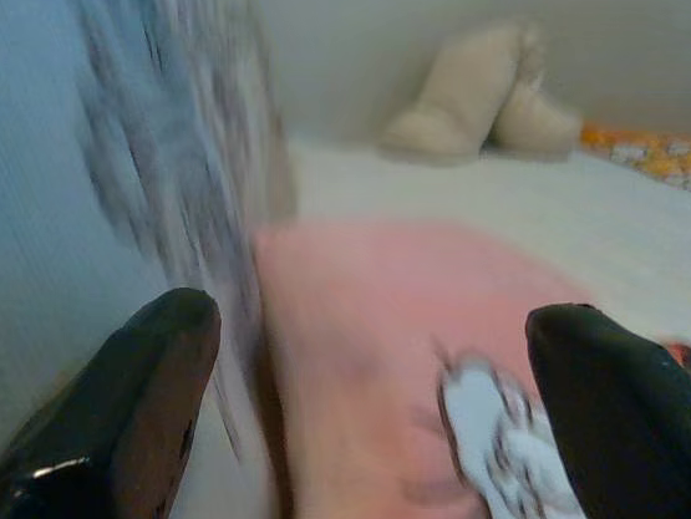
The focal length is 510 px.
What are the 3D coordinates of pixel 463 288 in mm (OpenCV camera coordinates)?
(68, 17, 293)

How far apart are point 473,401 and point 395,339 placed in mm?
47

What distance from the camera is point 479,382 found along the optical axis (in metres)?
0.22

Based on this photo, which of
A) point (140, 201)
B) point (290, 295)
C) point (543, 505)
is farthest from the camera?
point (290, 295)

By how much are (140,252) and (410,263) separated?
8.86 inches

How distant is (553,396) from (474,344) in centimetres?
15.2

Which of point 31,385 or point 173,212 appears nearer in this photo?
point 31,385

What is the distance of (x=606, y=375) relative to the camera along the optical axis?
0.243 feet

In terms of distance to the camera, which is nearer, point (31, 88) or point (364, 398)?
point (31, 88)

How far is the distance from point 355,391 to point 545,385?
0.455 ft

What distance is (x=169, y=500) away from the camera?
79mm

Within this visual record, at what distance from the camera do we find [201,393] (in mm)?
95

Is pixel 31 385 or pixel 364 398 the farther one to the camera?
pixel 364 398

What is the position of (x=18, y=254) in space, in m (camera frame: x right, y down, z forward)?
(-0.048, -0.001, 0.072)

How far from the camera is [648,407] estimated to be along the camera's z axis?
6.6 cm

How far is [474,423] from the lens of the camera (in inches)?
8.13

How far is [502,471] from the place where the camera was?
19.5 cm

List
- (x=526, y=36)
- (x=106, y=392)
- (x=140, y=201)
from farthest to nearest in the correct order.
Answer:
(x=526, y=36), (x=140, y=201), (x=106, y=392)

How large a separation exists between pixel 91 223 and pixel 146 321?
2.2 centimetres

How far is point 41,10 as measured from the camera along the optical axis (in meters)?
0.09

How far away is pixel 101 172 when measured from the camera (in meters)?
0.10

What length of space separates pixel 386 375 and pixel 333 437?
0.04 meters

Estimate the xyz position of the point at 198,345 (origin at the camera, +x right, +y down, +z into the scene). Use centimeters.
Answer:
(-2.6, 1.6, 9.0)
